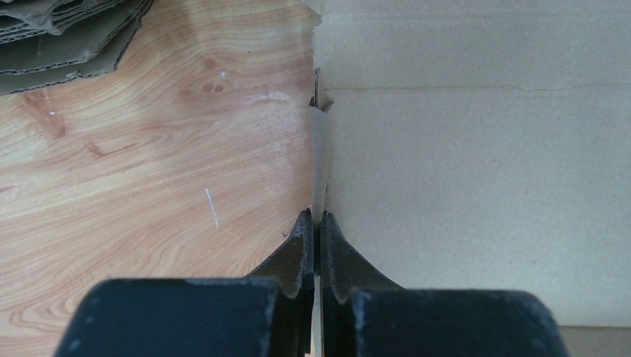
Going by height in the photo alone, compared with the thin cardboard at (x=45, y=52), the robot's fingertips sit lower.
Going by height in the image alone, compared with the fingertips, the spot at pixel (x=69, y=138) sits higher.
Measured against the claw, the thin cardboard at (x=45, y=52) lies left.
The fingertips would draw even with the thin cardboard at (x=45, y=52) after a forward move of 1.1 cm.
